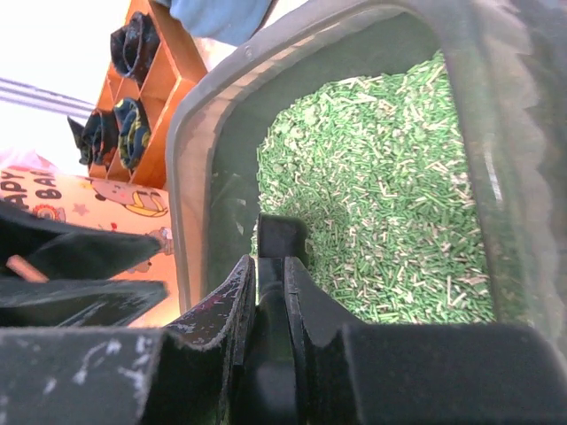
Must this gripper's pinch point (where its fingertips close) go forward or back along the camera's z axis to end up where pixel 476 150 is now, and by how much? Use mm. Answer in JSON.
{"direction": "back", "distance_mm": 47}

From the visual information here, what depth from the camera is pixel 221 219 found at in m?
0.293

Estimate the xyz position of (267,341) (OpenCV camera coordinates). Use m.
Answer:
(-0.004, 0.033, 0.090)

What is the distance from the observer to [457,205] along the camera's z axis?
7.63 inches

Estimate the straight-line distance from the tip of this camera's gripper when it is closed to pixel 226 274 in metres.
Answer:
0.154

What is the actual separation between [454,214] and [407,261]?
37 millimetres

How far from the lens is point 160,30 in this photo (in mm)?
443

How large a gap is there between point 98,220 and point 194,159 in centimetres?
14.6

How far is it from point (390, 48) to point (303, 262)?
0.128m

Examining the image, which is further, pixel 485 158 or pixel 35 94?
pixel 35 94

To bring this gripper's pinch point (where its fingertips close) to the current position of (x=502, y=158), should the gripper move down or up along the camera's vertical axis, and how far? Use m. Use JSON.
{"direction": "up", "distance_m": 0.036}

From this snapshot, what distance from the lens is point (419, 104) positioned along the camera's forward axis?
0.703 ft

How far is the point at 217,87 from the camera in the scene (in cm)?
20.0

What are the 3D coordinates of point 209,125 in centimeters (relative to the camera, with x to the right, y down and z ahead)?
(-5.3, -6.5, 25.0)

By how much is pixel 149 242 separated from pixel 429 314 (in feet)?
0.632

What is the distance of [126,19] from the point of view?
0.558m

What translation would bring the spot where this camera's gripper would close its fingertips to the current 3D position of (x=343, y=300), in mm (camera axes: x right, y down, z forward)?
(43, 36, 81)

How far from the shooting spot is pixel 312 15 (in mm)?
146

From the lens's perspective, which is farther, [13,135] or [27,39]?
[13,135]

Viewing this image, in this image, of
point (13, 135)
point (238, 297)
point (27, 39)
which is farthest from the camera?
point (13, 135)

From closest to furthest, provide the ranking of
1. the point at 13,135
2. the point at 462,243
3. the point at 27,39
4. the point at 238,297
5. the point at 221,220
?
the point at 238,297 < the point at 462,243 < the point at 221,220 < the point at 27,39 < the point at 13,135

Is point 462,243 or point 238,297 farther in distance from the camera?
point 462,243

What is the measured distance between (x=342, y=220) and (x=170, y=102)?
27.8 cm

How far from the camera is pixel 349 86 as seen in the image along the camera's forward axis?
0.235 m

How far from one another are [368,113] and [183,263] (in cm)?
16.7

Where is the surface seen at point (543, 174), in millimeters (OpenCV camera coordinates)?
(73, -11, 96)

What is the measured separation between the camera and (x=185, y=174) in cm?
24.8
